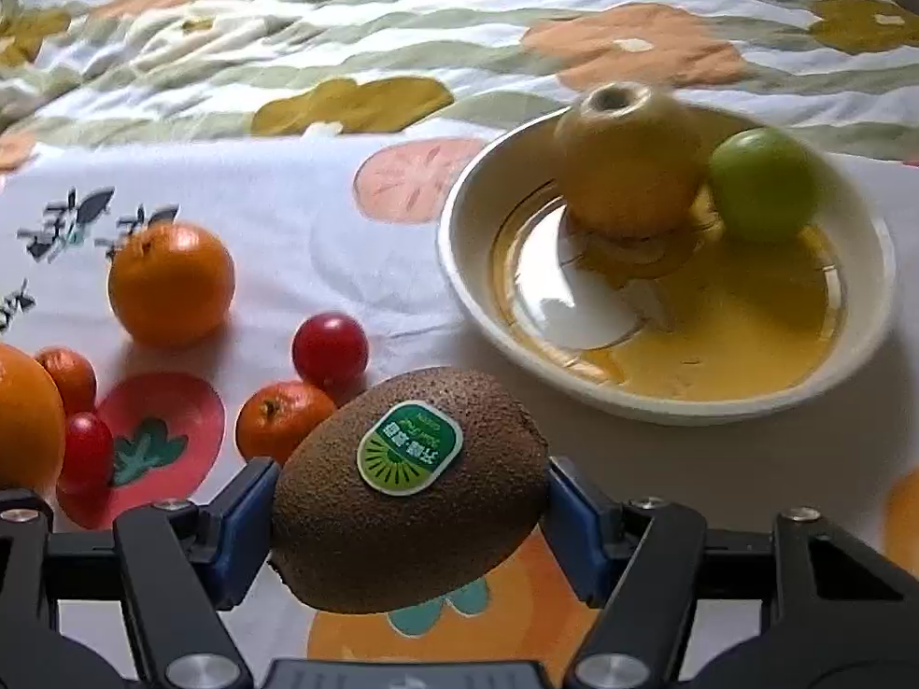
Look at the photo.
To push the green fruit at [760, 172] away from the kiwi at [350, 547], should I put my hand on the right or left side of the green fruit at [760, 172], as seen from the camera?
1) left
2) right
1)
If the two objects were actually the same size, which would look bigger in the image, the kiwi or the green fruit at [760, 172]?
1) the green fruit
2) the kiwi
2)
Is it true that the kiwi is closer to the camera than the green fruit at [760, 172]?
1) yes
2) no
1)
Reading across the image the way English is read, which one comes later, the green fruit at [760, 172] or the kiwi?
1) the kiwi
2) the green fruit
2)
Sweeping your gaze up the frame from its lower edge, which would you notice first, the kiwi or the green fruit at [760, 172]?
1) the kiwi
2) the green fruit
1)
